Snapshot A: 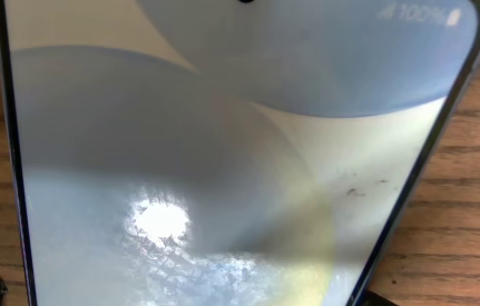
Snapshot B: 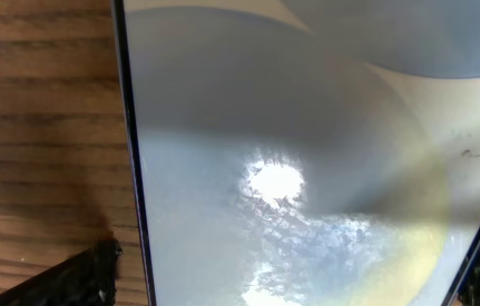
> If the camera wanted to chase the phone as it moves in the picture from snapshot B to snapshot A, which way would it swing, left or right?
left
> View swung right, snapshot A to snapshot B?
no
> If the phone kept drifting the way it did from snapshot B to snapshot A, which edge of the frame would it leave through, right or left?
left
